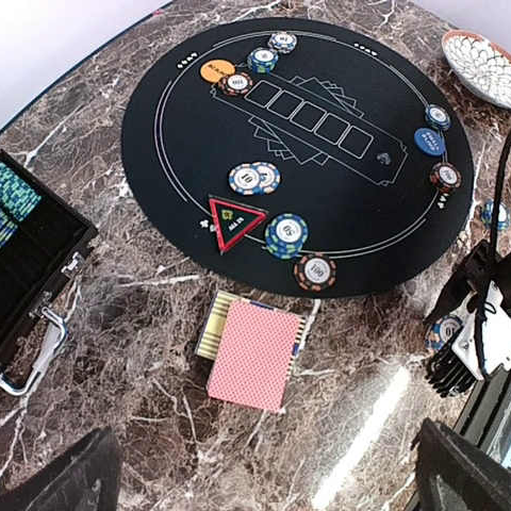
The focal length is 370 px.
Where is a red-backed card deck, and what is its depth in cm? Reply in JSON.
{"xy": [256, 352], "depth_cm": 31.3}
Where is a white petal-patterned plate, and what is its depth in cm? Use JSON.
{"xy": [488, 70], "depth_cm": 53.0}
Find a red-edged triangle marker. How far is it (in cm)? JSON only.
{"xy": [235, 220], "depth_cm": 38.9}
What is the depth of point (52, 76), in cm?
46.8
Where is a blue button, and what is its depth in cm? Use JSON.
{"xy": [429, 141], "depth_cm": 44.9}
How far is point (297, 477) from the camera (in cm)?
30.6
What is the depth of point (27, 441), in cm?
29.5
